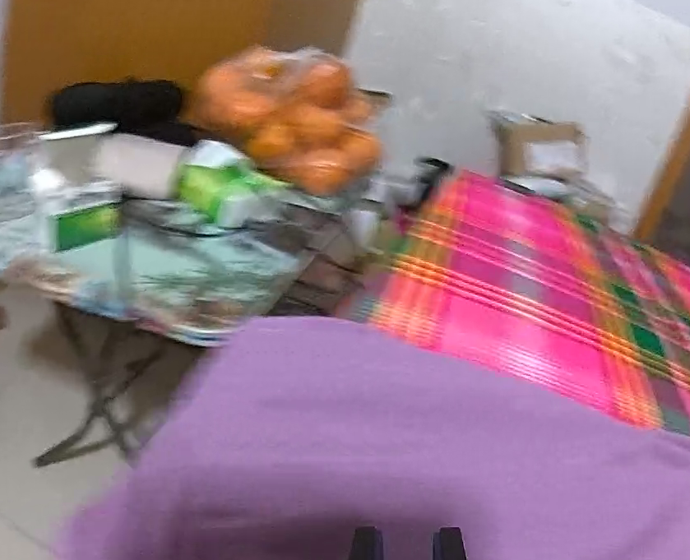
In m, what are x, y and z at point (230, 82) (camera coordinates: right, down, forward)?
(-0.177, -0.308, 0.728)

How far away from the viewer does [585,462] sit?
0.17 metres

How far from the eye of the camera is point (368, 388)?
0.611 ft

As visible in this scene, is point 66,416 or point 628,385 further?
point 66,416

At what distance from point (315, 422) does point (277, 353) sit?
42 mm

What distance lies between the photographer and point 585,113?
1.26 metres

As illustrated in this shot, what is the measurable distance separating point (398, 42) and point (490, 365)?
1337mm

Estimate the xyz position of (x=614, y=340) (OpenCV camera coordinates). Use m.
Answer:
(0.189, 0.036, 0.321)

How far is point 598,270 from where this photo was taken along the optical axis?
0.45 m

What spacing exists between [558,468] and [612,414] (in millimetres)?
100

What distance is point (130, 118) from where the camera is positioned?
0.68 metres

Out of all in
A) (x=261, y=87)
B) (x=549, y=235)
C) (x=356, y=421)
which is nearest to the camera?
(x=356, y=421)

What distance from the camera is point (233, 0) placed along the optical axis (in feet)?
2.90

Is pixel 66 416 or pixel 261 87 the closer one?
pixel 261 87

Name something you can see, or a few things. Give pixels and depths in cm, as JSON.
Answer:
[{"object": "folding table", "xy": [154, 273], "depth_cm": 51.3}, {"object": "purple fleece garment", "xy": [499, 462], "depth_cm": 16.5}]

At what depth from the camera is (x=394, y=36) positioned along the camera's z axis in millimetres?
1362

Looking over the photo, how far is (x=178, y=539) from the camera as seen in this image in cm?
12.0

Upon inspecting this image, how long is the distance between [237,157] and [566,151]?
0.92 metres
